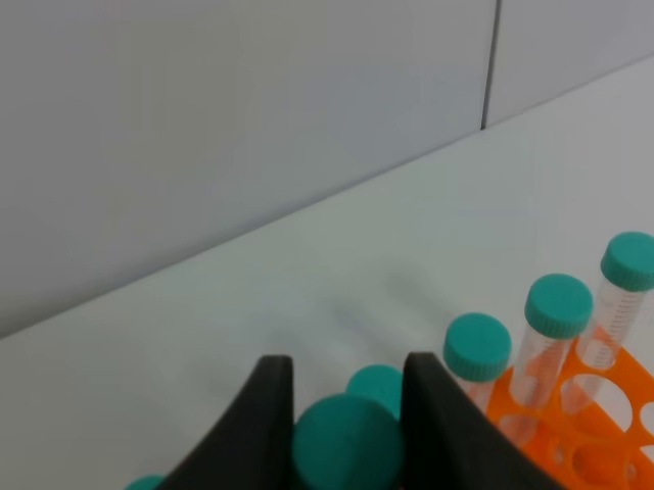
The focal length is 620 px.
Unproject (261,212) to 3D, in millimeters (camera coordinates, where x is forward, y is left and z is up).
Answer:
(467, 51, 22)

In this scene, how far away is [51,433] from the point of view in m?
0.338

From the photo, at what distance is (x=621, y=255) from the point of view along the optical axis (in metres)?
0.243

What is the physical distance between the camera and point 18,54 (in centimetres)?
31.7

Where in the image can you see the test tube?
(347, 445)

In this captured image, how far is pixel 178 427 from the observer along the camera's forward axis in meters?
0.339

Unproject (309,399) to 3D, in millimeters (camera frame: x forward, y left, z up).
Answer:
(351, 11, -89)

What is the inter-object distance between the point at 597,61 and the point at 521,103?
0.094 meters

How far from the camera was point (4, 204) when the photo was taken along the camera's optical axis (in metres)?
0.359

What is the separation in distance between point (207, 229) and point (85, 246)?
0.275ft

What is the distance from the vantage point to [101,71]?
0.344m

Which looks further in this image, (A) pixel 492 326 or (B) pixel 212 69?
(B) pixel 212 69

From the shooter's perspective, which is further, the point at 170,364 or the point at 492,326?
the point at 170,364

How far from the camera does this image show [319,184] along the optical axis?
483mm

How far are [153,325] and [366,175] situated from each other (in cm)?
21.0

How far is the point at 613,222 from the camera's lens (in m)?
0.457

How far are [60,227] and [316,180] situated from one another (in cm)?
18.5

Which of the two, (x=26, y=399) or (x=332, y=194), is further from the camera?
(x=332, y=194)
